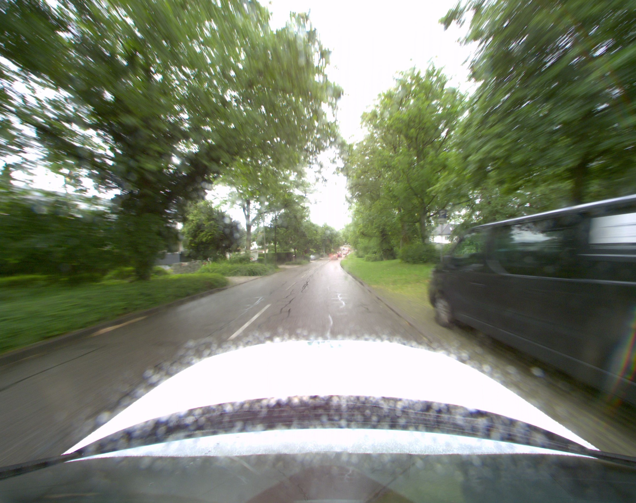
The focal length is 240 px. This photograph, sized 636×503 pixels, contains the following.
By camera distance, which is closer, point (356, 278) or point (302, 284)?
point (302, 284)

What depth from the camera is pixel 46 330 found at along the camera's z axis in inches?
182

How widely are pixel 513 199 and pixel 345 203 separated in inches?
610

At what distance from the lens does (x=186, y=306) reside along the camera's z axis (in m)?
7.87

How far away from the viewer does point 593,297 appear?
6.61 feet

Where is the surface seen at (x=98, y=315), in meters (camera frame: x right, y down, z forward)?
(-5.38, 1.55, 5.72)

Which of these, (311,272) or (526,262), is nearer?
(526,262)

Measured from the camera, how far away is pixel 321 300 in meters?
7.69

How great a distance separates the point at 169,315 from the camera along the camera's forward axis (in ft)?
21.8

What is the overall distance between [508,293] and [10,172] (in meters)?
14.4

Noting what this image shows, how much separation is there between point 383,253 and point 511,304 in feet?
114

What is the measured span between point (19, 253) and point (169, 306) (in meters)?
3.89

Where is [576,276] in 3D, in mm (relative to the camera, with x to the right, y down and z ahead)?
(2328, 236, 2185)

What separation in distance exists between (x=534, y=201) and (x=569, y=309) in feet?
82.8

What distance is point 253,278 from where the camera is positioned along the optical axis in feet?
58.4

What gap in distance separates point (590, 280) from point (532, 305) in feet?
2.16

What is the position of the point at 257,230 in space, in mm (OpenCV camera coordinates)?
(-8870, -2665, 32238)

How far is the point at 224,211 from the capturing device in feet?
101

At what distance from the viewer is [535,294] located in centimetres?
256

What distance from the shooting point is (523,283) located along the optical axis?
2736 millimetres

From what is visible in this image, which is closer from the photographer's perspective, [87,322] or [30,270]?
[87,322]

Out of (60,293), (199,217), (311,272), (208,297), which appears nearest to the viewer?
(60,293)

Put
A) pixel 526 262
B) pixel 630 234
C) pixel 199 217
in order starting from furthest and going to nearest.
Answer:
pixel 199 217 → pixel 526 262 → pixel 630 234
